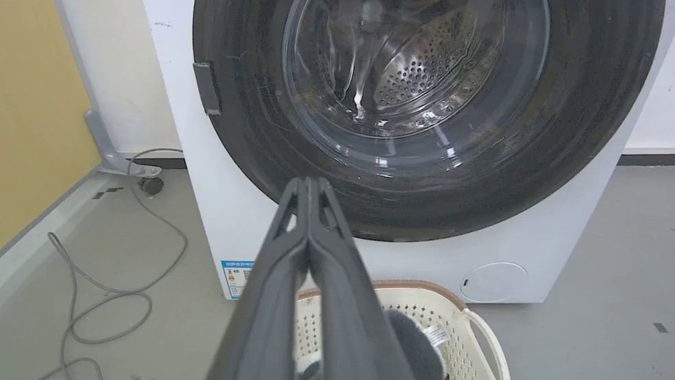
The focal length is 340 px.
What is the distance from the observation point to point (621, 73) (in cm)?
35.7

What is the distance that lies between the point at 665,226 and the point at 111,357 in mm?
1302

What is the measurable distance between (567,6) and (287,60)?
0.310m

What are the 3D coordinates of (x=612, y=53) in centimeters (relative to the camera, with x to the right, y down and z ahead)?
(28.9, -14.3, 34.8)

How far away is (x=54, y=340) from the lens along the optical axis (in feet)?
2.073

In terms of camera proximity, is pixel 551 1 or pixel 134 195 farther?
pixel 134 195

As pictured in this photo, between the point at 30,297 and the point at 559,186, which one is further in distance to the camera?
the point at 30,297

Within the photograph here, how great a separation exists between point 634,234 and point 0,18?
1586mm

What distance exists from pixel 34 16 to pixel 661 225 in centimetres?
167.1

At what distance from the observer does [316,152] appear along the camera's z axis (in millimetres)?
469

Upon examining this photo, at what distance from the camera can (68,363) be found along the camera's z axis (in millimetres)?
596

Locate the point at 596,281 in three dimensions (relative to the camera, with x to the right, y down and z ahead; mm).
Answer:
(551, 195, 741)

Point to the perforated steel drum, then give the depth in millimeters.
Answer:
[420, 69], 446 millimeters

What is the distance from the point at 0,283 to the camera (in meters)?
0.722

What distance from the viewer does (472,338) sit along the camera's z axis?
1.607 feet

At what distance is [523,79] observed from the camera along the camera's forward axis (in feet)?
1.382

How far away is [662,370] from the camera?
1.920ft

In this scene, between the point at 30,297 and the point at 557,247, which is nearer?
the point at 557,247
